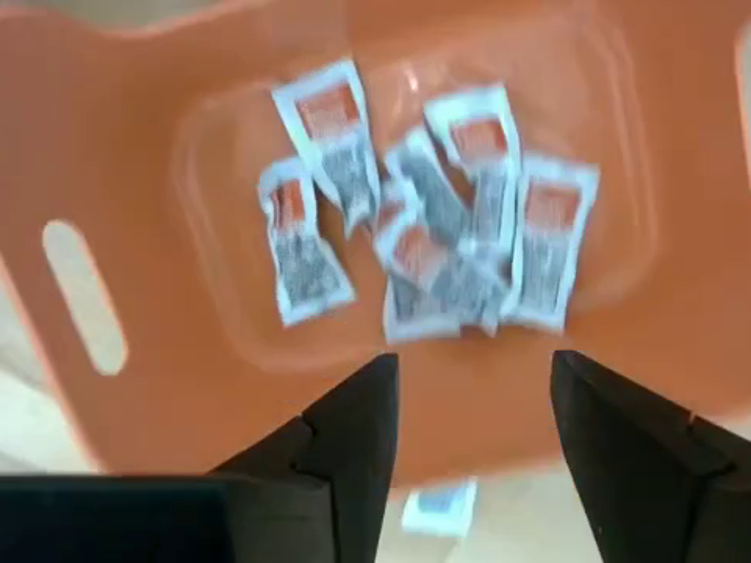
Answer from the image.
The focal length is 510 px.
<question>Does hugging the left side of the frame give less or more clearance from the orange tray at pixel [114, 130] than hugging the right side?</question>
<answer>Less</answer>
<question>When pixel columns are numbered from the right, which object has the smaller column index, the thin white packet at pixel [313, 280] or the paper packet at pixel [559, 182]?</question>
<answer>The paper packet</answer>
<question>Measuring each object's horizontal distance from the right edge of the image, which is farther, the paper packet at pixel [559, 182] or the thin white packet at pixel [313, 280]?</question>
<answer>The thin white packet</answer>
